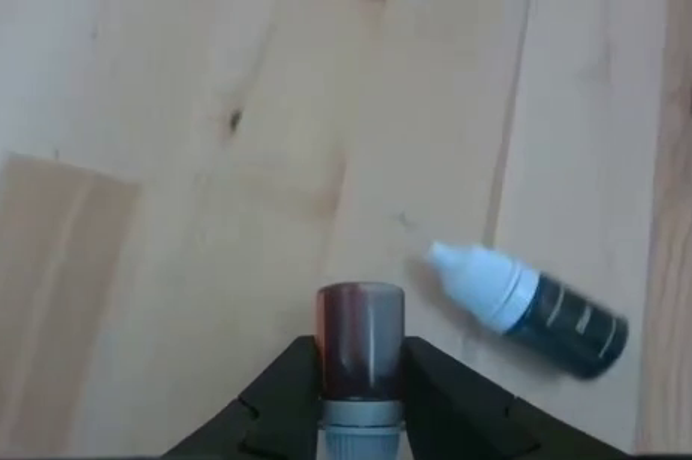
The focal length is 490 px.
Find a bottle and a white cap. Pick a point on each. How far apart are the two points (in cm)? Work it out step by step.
Bottle: at (517, 300), depth ≈ 11.3 cm
White cap: at (487, 283), depth ≈ 11.4 cm
Offset across the image ≈ 0.8 cm
Depth offset = 11.4 - 11.3 = 0.1 cm
Straight-line distance = √(offset across the image² + depth offset²) = √(0.8² + 0.1²) = 0.8 cm
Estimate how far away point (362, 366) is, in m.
0.10
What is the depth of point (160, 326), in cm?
12.3
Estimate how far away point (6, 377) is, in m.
0.12
